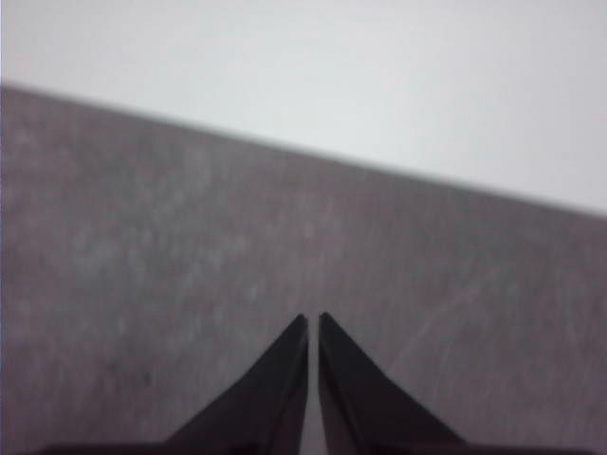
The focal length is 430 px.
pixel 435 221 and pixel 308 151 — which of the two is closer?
pixel 435 221

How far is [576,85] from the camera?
614 millimetres

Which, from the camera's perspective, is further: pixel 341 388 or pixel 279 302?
pixel 279 302

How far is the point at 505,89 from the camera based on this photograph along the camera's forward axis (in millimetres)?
632

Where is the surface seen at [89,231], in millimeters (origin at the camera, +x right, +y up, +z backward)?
(-210, -5, -408)

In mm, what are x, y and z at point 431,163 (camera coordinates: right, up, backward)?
(196, 103, -701)

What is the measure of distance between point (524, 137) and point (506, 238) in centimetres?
18.9

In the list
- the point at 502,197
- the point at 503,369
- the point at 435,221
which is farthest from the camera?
the point at 502,197

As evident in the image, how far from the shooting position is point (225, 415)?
74 millimetres

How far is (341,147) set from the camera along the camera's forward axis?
0.713 m

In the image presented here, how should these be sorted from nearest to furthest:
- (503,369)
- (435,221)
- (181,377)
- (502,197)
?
1. (181,377)
2. (503,369)
3. (435,221)
4. (502,197)

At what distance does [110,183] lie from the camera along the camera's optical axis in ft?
1.633

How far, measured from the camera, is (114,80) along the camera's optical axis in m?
0.725

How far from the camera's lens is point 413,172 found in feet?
2.334

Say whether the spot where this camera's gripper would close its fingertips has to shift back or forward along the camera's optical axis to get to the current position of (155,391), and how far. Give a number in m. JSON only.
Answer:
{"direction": "forward", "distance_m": 0.145}

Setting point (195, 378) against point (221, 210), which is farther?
point (221, 210)

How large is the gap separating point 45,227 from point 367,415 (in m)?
0.418

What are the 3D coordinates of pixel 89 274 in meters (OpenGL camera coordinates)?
(-0.182, -0.040, -0.354)

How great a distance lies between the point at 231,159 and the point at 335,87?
19.9cm

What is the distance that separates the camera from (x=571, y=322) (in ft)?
1.394

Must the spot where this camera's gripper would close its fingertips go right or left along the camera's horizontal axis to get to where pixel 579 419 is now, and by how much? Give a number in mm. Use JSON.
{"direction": "right", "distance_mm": 198}

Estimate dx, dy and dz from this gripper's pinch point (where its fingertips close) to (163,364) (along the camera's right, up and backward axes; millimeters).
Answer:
(-100, -63, -165)

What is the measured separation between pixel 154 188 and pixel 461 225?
0.397 m

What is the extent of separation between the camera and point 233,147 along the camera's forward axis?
2.223ft

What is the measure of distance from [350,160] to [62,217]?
44.5cm

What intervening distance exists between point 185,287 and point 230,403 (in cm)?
30.0

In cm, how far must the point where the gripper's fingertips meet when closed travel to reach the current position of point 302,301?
25.4
